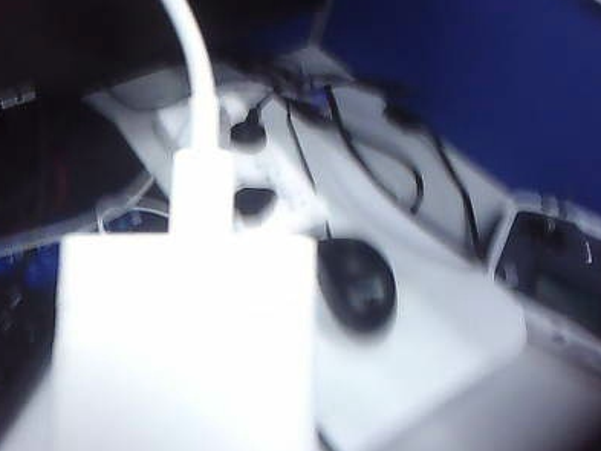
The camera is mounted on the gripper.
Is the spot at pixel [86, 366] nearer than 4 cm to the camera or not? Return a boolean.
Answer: false
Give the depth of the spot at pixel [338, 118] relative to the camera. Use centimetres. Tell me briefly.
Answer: About 75.7 cm.
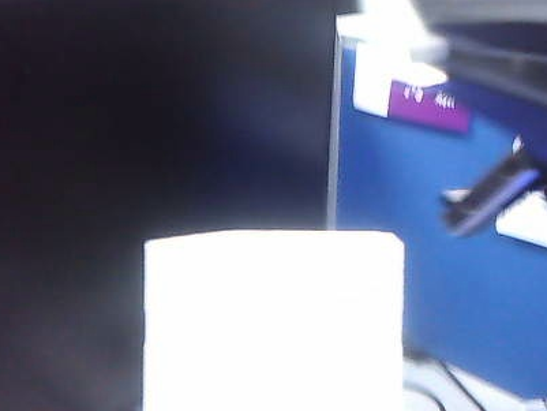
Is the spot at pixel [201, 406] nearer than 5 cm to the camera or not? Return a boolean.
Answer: false
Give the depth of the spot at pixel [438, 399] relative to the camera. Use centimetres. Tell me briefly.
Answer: About 80.2 cm.
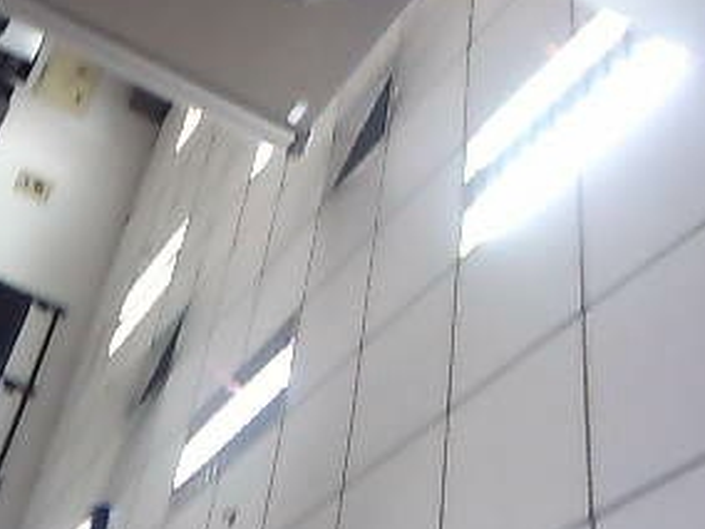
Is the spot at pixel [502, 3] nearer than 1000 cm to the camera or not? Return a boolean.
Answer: true
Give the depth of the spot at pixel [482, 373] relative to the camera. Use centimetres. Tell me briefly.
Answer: About 392.4 cm.
